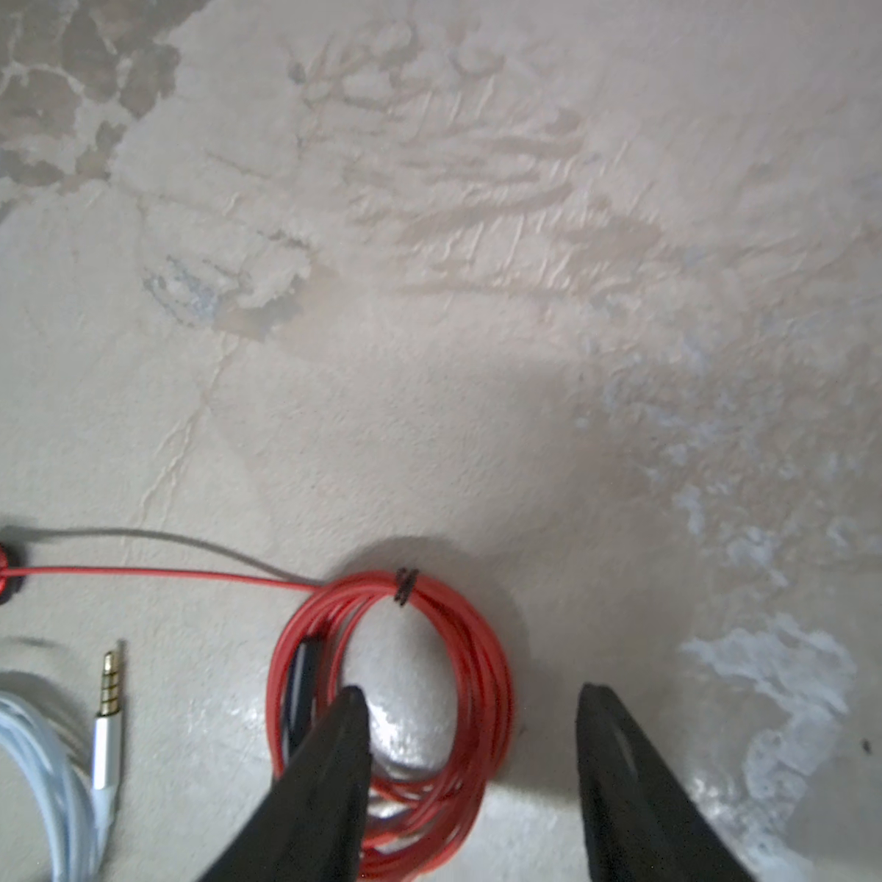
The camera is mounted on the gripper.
The red earphone coil @ (435, 601) is the target. How far do I shift sideways and vertically to align in cm?

1.0 centimeters left / 0.9 centimeters up.

How far does the hand have to reach forward to get level with the red earphone coil @ (435, 601) in cm?

Approximately 2.0 centimeters.

